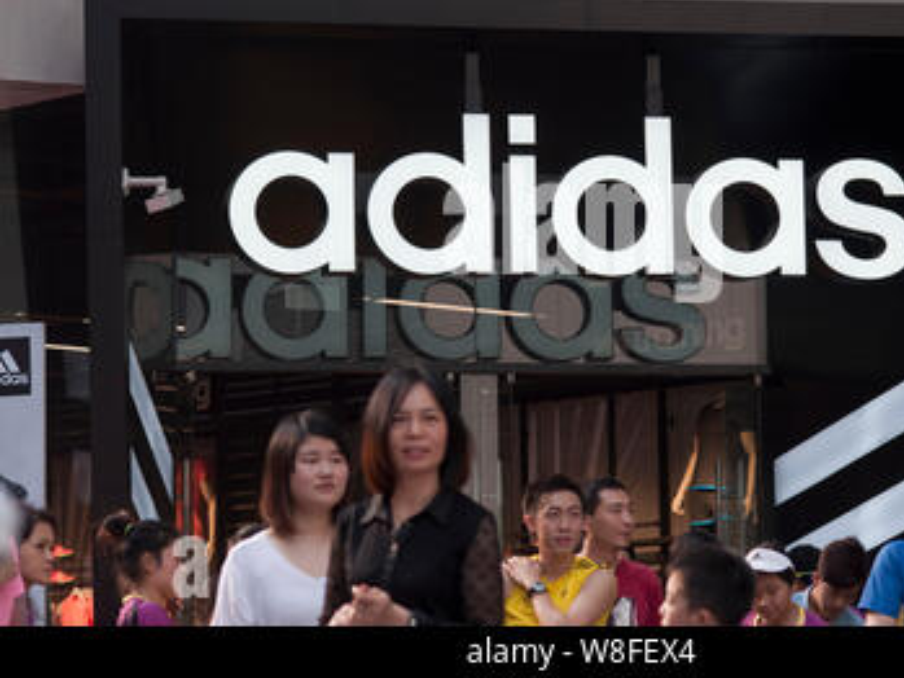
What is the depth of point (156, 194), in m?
22.15
